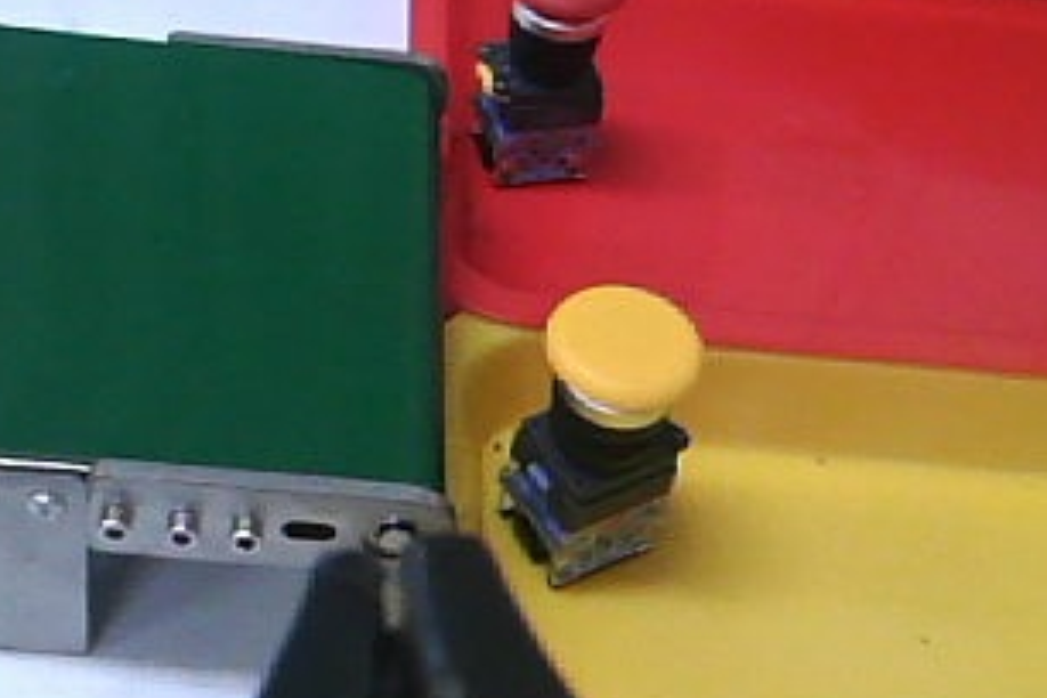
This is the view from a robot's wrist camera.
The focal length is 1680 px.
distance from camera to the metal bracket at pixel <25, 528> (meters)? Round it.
I'd estimate 0.37 meters.

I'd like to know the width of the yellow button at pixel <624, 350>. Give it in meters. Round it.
Just about 0.04 meters.

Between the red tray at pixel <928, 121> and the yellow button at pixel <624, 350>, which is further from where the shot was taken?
I think the red tray.

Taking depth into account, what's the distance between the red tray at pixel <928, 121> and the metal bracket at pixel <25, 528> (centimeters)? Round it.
About 36 centimeters, straight-line.

